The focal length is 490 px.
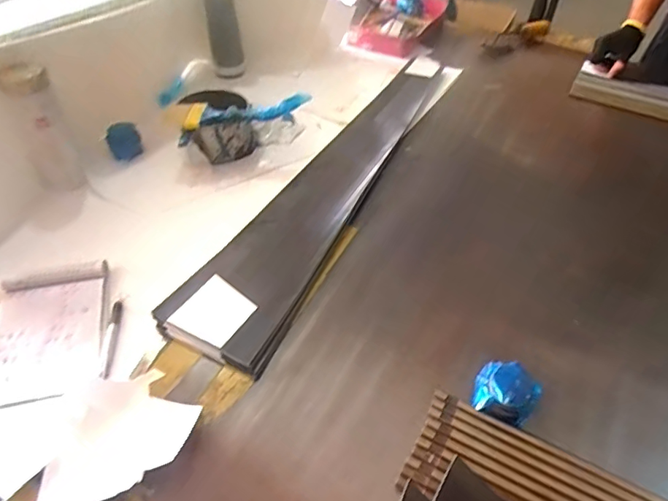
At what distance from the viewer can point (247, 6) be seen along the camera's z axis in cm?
119.9

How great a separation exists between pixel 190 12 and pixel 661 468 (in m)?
1.24

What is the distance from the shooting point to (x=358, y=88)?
1206 millimetres

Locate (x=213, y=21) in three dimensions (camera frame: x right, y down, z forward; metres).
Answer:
(-0.287, -0.547, 1.188)

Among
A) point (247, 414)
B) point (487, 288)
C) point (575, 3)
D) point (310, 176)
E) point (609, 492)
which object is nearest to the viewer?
point (609, 492)

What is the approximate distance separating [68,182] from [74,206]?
180mm

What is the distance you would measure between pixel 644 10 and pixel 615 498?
1.18 metres

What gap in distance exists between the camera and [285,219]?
34.05 inches

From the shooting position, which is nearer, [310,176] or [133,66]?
[310,176]

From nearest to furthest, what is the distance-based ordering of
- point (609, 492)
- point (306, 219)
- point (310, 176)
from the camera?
1. point (609, 492)
2. point (306, 219)
3. point (310, 176)

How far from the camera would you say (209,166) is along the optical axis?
101.0 cm

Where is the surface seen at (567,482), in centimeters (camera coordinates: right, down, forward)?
(26.2, 26.0, 53.9)

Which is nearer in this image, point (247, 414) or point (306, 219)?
point (247, 414)

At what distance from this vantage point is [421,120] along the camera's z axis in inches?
42.95

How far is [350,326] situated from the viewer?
701 mm

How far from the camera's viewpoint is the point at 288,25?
49.94 inches

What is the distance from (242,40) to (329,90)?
10.28 inches

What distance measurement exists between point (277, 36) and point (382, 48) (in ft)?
0.94

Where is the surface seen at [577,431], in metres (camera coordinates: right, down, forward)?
(0.300, 0.222, 0.590)

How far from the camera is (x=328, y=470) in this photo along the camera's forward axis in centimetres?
55.0

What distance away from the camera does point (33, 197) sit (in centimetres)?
107.0

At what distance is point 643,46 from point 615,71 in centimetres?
22.2

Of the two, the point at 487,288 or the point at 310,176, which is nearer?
the point at 487,288
